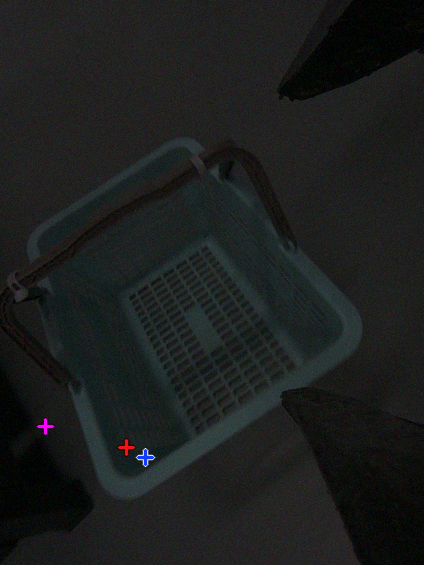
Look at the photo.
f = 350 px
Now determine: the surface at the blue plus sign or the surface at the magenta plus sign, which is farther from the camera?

The farther one is the surface at the magenta plus sign.

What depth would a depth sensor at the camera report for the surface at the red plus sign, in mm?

Roughly 348mm.

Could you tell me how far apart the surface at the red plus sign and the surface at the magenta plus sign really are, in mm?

I'd say 227mm.

